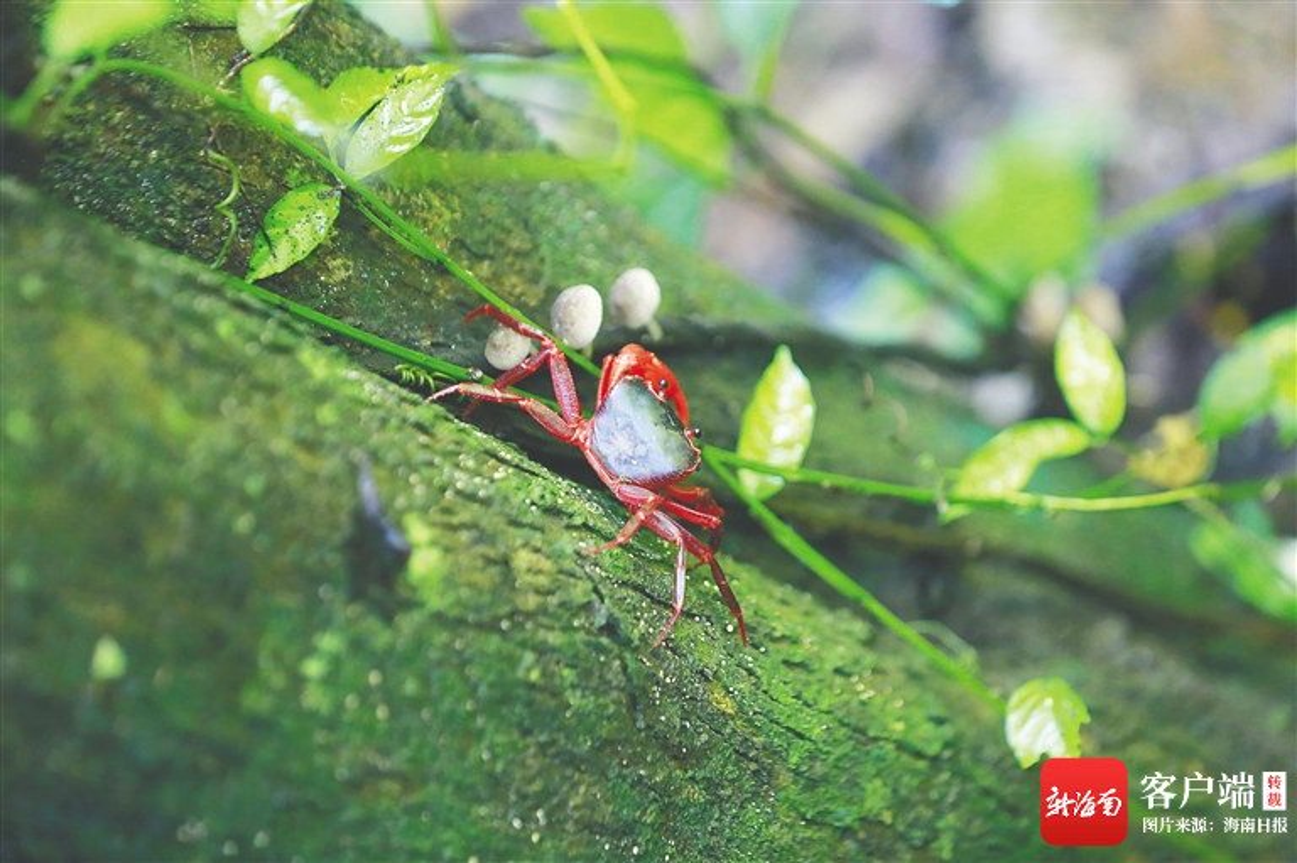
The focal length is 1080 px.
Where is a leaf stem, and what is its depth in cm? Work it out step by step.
Location: (848, 585)
Edge pixels: (703, 456), (1000, 713)
Size in pixels = √((1000 − 703)² + (713 − 456)²) = 393 px
Physical size ≈ 7.9 cm
Depth = focal length × physical size ÷ size in pixels = 1080 × 7.9 ÷ 393 = 21.7 cm
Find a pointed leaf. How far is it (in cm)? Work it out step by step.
Location: (776, 424)
Edge pixels: (759, 499), (791, 352)
Size in pixels = √((791 − 759)² + (499 − 352)²) = 150 px
Physical size ≈ 2.8 cm
Depth = focal length × physical size ÷ size in pixels = 1080 × 2.8 ÷ 150 = 20.2 cm
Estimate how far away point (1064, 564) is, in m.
0.290
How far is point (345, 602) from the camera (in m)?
0.137
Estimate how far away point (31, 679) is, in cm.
12.4
